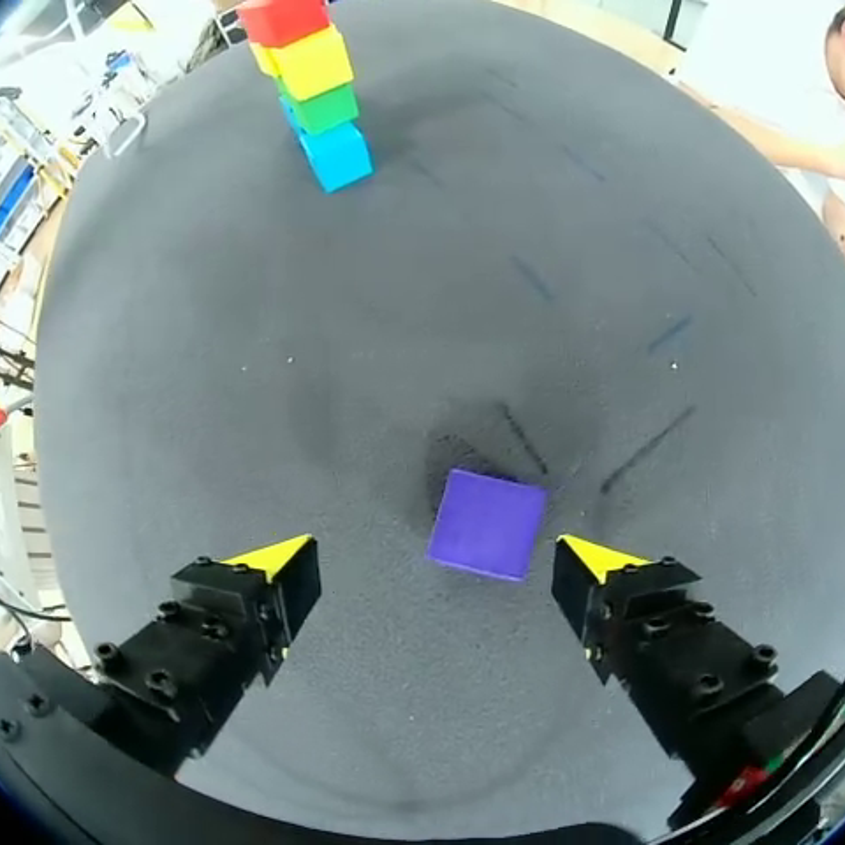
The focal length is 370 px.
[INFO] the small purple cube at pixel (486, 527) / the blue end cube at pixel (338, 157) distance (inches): 8
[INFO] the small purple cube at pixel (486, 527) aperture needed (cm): 3
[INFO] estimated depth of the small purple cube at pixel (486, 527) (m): 0.10
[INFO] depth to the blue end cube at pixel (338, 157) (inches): 6
